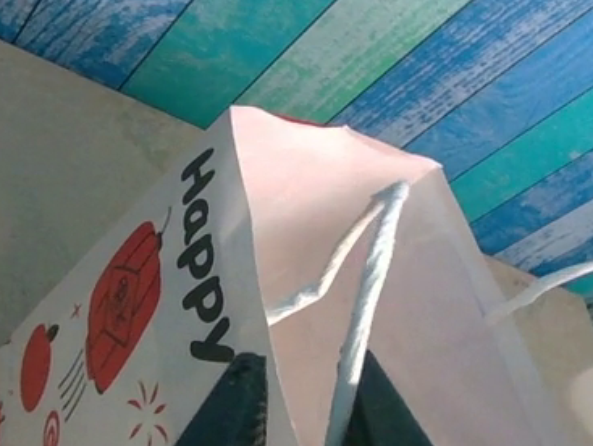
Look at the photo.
Query: Estimate the true distance between point <545, 178> and point <283, 25>. Report lengths in meters.
Result: 0.401 metres
Query: Can you tell how far point <283, 25> is from the camera? Report lengths in meters.
Result: 0.518 metres
Query: Quick one: depth of point <333, 228>? Report lengths in meters.
Result: 0.277 metres
Query: Point <545, 178> is how far from the camera? Report lengths in meters.
Result: 0.749 metres
Query: Which is at less depth: point <277, 406> or point <197, 49>?
Result: point <277, 406>
Query: What's the distance to point <299, 47> from the camera position? Report lengths in meters.
Result: 0.542 metres
Query: Estimate how far from the lens point <212, 220> is. Report lengths in meters.
Result: 0.187 metres
